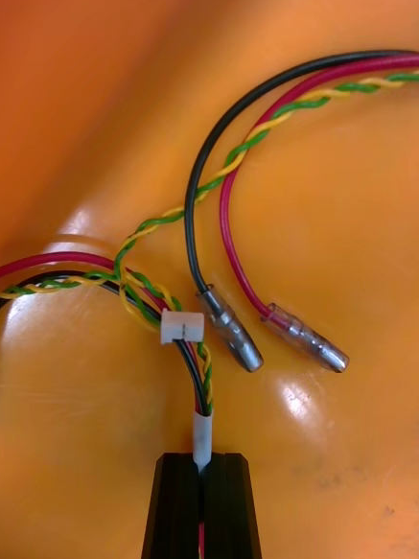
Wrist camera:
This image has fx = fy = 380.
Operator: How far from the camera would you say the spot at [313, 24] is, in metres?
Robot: About 0.065 m.
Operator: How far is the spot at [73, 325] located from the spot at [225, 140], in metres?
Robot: About 0.054 m.
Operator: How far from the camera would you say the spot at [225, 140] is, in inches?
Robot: About 2.9 in.
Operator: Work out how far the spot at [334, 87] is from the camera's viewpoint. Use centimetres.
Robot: About 6.9 cm.
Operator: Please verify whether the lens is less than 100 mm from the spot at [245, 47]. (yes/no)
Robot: Yes.
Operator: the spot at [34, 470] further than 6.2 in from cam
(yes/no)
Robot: No.
